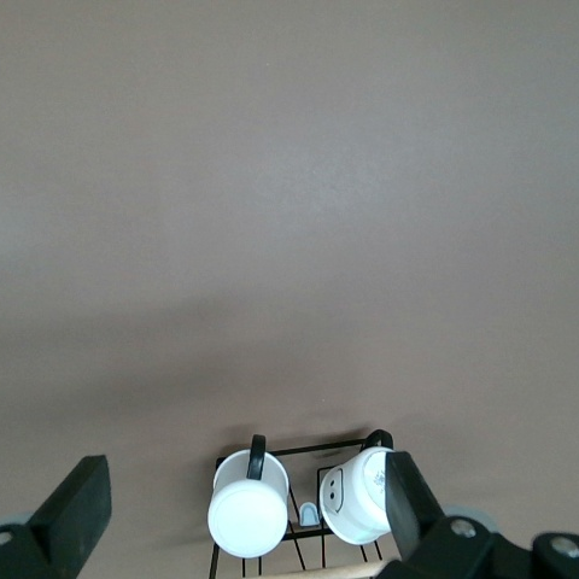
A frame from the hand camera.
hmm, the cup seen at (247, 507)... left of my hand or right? left
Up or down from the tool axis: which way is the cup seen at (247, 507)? down
